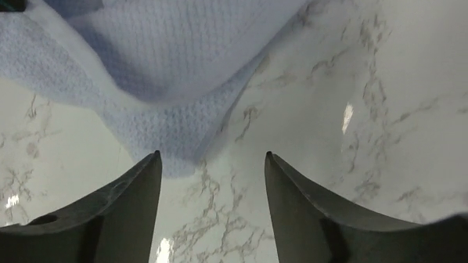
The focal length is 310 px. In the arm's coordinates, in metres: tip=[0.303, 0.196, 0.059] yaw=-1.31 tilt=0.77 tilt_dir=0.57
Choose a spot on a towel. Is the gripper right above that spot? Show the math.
Towel: at (136, 36)
Going straight down, the gripper lands at: (234, 142)
Offset right in the image: about -0.053 m
Offset up in the image: about 0.066 m
Image right, in the arm's axes = (cos(yaw), sin(yaw)) = (cos(-1.31), sin(-1.31)) = (0.258, -0.966)
Image up, in the arm's axes = (-sin(yaw), cos(yaw)) = (0.966, 0.258)
Move = offset right * image right + offset up * image up = -0.053 * (0.258, -0.966) + 0.066 * (0.966, 0.258) = (0.050, 0.068) m
Goal = tip + move = (0.303, 0.196) + (0.050, 0.068) = (0.353, 0.264) m
Distance to move = sqrt(0.050^2 + 0.068^2) = 0.084 m
Lined up (within 0.02 m)? 0.084 >= 0.02, so no
